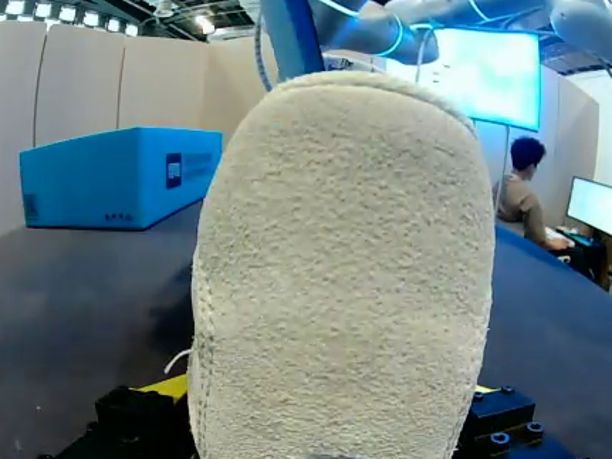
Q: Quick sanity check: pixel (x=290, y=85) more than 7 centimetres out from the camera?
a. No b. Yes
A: a
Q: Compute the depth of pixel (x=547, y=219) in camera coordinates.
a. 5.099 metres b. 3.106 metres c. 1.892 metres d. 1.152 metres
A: c
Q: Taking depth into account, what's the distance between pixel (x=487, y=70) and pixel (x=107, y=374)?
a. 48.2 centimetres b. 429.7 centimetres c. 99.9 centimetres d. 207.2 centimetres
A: d
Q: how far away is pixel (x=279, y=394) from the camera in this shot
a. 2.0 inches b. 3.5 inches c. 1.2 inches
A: a
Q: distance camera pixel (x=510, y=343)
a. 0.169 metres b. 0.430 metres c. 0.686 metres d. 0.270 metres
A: a
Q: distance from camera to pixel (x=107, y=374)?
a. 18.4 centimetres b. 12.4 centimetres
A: b
